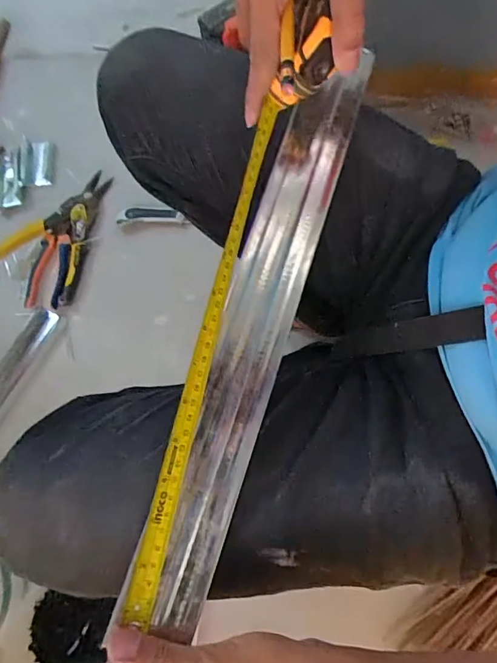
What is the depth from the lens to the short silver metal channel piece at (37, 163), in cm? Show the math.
Edges: (38, 142), (38, 187)
True span across the view ≈ 7.7 cm
Span in pixels = 187 − 142 = 45 px
Focal length ≈ 470 px
Distance = focal length × true span / span in pixels = 470 × 7.7 / 45 = 80.4 cm
